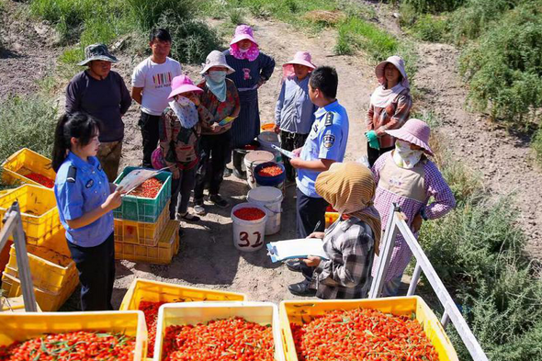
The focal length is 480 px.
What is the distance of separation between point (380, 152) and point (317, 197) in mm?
1459

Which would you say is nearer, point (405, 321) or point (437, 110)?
point (405, 321)

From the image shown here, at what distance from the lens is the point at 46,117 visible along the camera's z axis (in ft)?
20.1

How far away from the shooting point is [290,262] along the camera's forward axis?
16.4 feet

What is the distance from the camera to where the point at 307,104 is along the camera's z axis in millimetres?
5377

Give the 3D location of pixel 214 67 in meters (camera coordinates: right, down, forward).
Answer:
(-0.59, -1.18, 4.91)

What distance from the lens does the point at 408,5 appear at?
1498 cm

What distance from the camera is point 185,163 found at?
16.1 ft

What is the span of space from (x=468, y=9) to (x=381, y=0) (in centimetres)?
508

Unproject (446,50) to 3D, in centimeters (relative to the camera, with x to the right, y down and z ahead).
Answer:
(418, -309, 1154)

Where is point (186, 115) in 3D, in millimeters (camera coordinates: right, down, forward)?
(-824, -638, 4619)

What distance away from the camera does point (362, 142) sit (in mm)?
7489

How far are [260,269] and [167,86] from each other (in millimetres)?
2199

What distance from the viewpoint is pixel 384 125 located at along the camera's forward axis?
5047mm

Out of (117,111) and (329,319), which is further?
(117,111)

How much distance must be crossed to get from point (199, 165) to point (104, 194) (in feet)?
8.07

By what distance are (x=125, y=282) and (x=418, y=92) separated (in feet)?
21.8

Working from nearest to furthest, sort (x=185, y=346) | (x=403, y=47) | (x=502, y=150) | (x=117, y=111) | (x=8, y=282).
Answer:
(x=185, y=346)
(x=8, y=282)
(x=117, y=111)
(x=502, y=150)
(x=403, y=47)

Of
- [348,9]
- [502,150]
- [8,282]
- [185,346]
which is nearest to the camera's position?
[185,346]

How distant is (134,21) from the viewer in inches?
405

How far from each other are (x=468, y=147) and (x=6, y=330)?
6926mm

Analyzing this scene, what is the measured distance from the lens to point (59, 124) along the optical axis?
2.95m

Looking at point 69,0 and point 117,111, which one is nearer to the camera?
point 117,111
